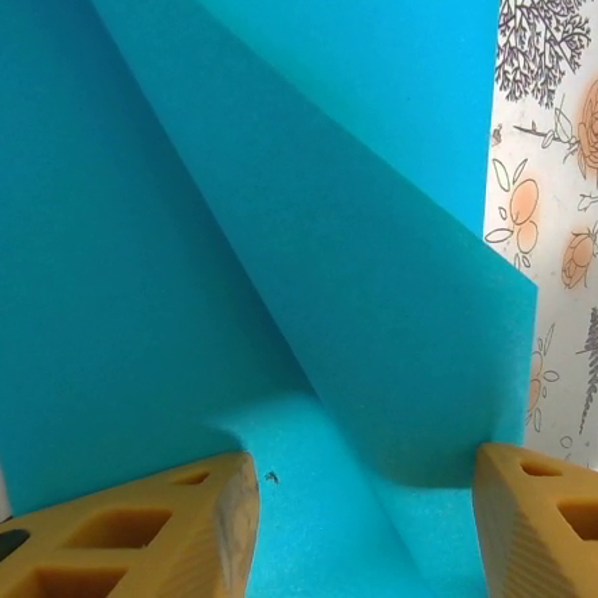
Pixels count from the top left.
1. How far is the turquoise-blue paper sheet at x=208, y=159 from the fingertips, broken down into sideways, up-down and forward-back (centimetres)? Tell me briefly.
2.2 cm left, 5.4 cm up and 0.4 cm forward, relative to the hand.
